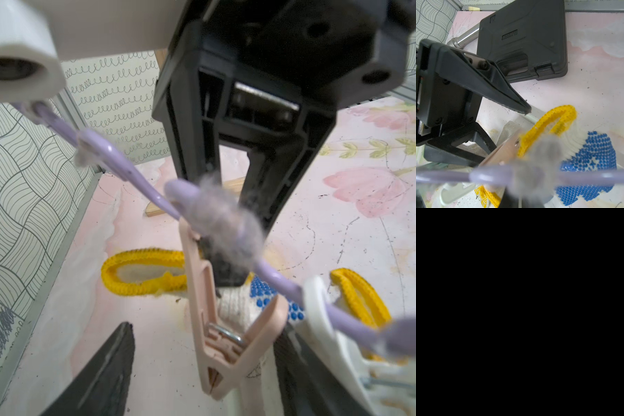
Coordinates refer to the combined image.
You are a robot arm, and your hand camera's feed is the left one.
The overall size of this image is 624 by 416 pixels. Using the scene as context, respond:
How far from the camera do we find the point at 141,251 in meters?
0.10

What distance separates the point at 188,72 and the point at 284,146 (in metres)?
0.05

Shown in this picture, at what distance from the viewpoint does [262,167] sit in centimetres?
11.2

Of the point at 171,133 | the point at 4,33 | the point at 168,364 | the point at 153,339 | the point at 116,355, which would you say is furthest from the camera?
the point at 153,339

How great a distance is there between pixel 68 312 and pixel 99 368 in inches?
11.73

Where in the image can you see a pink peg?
(215, 341)

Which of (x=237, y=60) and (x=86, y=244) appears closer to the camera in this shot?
(x=237, y=60)

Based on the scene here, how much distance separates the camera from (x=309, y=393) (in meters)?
0.07

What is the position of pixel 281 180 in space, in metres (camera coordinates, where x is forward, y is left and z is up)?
(0.097, -0.030, 0.011)

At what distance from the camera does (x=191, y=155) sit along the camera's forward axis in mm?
86

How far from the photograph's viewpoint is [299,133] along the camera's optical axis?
90mm

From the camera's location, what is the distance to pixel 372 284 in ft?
0.83

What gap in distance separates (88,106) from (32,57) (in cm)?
57.4

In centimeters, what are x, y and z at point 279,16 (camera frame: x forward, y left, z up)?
(6.5, -2.0, 5.1)

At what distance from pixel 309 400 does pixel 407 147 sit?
465mm

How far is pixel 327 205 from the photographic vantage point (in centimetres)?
34.4

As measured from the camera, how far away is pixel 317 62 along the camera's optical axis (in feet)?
0.26

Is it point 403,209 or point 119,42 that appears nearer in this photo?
point 119,42
